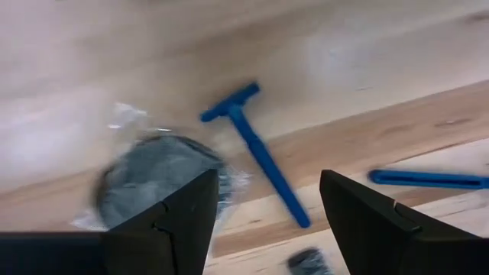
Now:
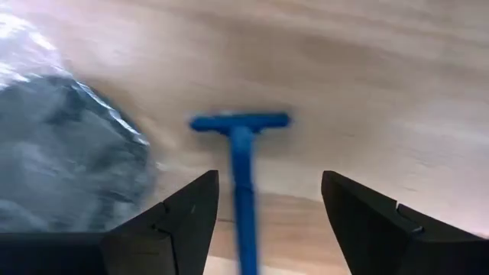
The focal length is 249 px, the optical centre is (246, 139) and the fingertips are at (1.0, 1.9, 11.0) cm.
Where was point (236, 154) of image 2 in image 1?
[237, 124]
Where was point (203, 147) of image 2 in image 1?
[218, 129]
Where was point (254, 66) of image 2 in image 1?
[219, 62]
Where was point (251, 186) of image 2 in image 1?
[258, 138]
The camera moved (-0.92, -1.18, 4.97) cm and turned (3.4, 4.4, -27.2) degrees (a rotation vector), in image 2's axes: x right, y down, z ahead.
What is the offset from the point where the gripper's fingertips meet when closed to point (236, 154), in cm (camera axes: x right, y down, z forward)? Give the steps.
Same point in image 1: (237, 124)
Lens distortion: small
With the camera's turn undone = (237, 124) rotated by (-3.4, -4.4, 27.2) degrees = (223, 131)
Parallax in y = 131 - 154 = -23 px
Pixels from centre = 131 - 139 = -8 px
Depth = (focal length * move down - pixels from centre * move ahead) / parallax = (249 * (-1.18) - (-8) * 4.97) / (-23) = (-293.82 - (-39.76)) / (-23) = -254.06 / (-23) = 11.0 cm
Right of the camera = (x - centre x) * depth / focal length = (236 - 246) * 11.0 / 249 = -0.4 cm
Down from the camera = (y - centre y) * depth / focal length = (154 - 139) * 11.0 / 249 = 0.7 cm
From the fingertips = (right, down, depth) - fingertips = (-0.4, 0.7, 11.0) - (1.0, 1.9, 11.0) = (-1.4, -1.2, 0.0) cm
Between the fingers? maybe
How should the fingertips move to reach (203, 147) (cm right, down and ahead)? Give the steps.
Same point in image 1: (218, 129)
Lens distortion: small
With the camera's turn undone = (218, 129) rotated by (-3.4, -4.4, 27.2) degrees = (204, 127)
Parallax in y = 127 - 147 = -20 px
Pixels from centre = 127 - 139 = -12 px
Depth = (focal length * move down - pixels from centre * move ahead) / parallax = (249 * (-1.18) - (-12) * 4.97) / (-20) = (-293.82 - (-59.64)) / (-20) = -234.18 / (-20) = 11.7 cm
Right of the camera = (x - centre x) * depth / focal length = (203 - 246) * 11.7 / 249 = -2.0 cm
Down from the camera = (y - centre y) * depth / focal length = (147 - 139) * 11.7 / 249 = 0.4 cm
From the fingertips = (right, down, depth) - fingertips = (-2.0, 0.4, 11.7) - (1.0, 1.9, 11.0) = (-3.0, -1.5, 0.7) cm
Between the fingers? maybe
